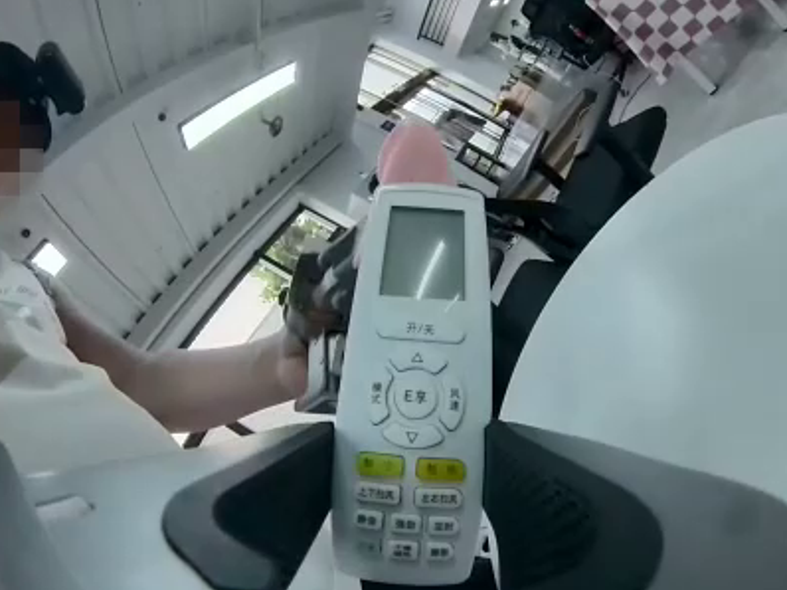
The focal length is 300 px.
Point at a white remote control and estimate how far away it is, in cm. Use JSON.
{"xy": [412, 412], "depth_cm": 8.9}
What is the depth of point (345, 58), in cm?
322.3
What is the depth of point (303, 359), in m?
0.233
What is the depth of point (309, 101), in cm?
321.7
